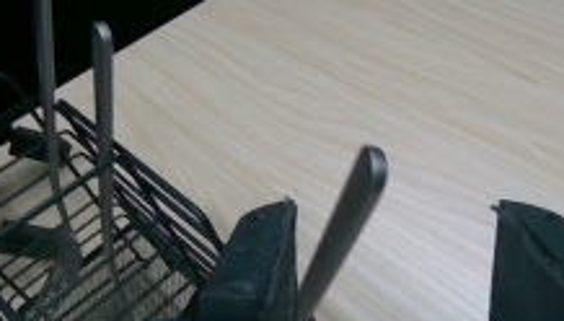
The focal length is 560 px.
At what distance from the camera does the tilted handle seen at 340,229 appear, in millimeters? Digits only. 129
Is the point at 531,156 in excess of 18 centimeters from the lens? yes
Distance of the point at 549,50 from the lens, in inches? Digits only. 16.8
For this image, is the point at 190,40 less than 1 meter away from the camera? yes
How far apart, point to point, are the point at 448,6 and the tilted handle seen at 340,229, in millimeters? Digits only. 424
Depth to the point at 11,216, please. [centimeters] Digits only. 43.8
